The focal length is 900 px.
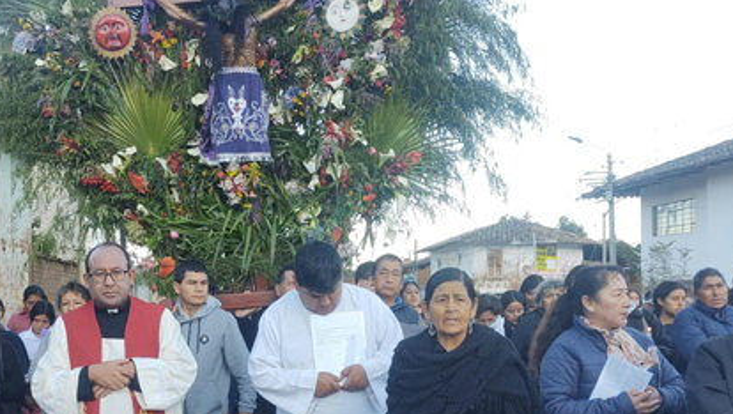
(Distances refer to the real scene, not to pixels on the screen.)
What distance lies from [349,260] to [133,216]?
194 cm

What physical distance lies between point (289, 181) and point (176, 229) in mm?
1082

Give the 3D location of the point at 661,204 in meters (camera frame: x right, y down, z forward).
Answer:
(9.13, -0.09, 28.13)

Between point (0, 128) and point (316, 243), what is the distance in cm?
461

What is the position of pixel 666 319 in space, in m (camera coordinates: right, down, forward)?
(2.28, 0.86, 6.93)

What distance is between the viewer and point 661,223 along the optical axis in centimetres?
2815

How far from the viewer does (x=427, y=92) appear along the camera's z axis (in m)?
9.41

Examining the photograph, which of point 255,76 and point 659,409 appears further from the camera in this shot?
point 255,76

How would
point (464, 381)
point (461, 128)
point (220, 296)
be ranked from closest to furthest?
point (464, 381)
point (220, 296)
point (461, 128)

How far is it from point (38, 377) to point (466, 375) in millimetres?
2187

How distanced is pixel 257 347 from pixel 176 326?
1.63 feet

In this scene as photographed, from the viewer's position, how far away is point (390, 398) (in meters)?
3.94

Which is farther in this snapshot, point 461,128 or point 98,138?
point 461,128

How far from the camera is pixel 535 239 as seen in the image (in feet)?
171

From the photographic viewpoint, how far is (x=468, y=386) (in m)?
3.78

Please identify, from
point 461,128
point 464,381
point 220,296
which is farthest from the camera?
point 461,128

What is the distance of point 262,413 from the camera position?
260 inches

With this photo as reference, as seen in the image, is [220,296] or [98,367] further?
[220,296]

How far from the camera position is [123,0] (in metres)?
7.90

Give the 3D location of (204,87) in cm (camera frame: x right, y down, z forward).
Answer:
(-150, -111, 824)

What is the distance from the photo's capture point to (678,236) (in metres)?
26.8

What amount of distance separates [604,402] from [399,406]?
91 cm

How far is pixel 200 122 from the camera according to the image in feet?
26.0
